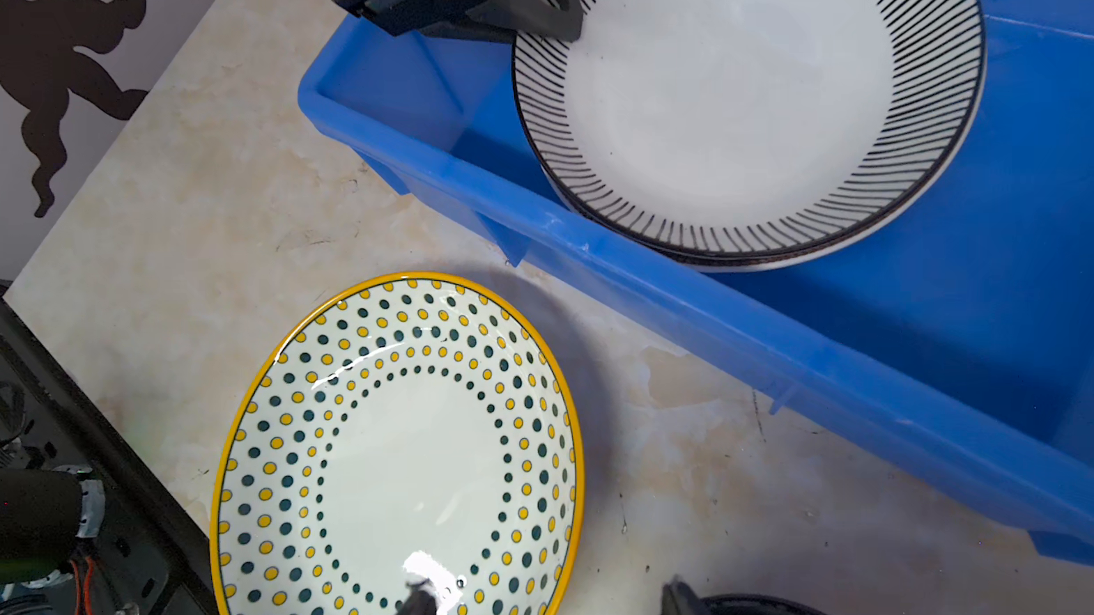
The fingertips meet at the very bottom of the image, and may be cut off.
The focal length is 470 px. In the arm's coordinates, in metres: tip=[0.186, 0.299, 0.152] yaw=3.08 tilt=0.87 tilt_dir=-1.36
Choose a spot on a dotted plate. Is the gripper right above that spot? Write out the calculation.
Dotted plate: at (405, 437)
Going straight down, the gripper lands at: (631, 563)
Offset right in the image ≈ -0.123 m
Offset up in the image ≈ 0.061 m
Image right, in the arm's axes = (cos(yaw), sin(yaw)) = (cos(3.08), sin(3.08)) = (-0.998, 0.062)
Image up, in the arm's axes = (-sin(yaw), cos(yaw)) = (-0.062, -0.998)
Move = offset right * image right + offset up * image up = -0.123 * (-0.998, 0.062) + 0.061 * (-0.062, -0.998) = (0.119, -0.069) m
Goal = tip + move = (0.186, 0.299) + (0.119, -0.069) = (0.305, 0.230) m
Distance to move = sqrt(0.119^2 + (-0.069)^2) = 0.138 m
Lined up (within 0.02 m)? 0.138 >= 0.02, so no
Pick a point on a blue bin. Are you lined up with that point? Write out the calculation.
Blue bin: at (1009, 341)
Going straight down, the gripper lands at: (631, 563)
Offset right in the image ≈ 0.166 m
Offset up in the image ≈ 0.083 m
Image right, in the arm's axes = (cos(yaw), sin(yaw)) = (cos(3.08), sin(3.08)) = (-0.998, 0.062)
Image up, in the arm's axes = (-sin(yaw), cos(yaw)) = (-0.062, -0.998)
Move = offset right * image right + offset up * image up = 0.166 * (-0.998, 0.062) + 0.083 * (-0.062, -0.998) = (-0.171, -0.073) m
Goal = tip + move = (0.186, 0.299) + (-0.171, -0.073) = (0.015, 0.226) m
Distance to move = sqrt((-0.171)^2 + (-0.073)^2) = 0.186 m
Lined up (within 0.02 m)? 0.186 >= 0.02, so no
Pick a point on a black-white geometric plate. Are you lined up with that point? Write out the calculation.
Black-white geometric plate: at (754, 109)
Going straight down, the gripper lands at: (631, 563)
Offset right in the image ≈ 0.081 m
Offset up in the image ≈ 0.202 m
Image right, in the arm's axes = (cos(yaw), sin(yaw)) = (cos(3.08), sin(3.08)) = (-0.998, 0.062)
Image up, in the arm's axes = (-sin(yaw), cos(yaw)) = (-0.062, -0.998)
Move = offset right * image right + offset up * image up = 0.081 * (-0.998, 0.062) + 0.202 * (-0.062, -0.998) = (-0.093, -0.197) m
Goal = tip + move = (0.186, 0.299) + (-0.093, -0.197) = (0.093, 0.102) m
Distance to move = sqrt((-0.093)^2 + (-0.197)^2) = 0.218 m
Lined up (within 0.02 m)? 0.218 >= 0.02, so no
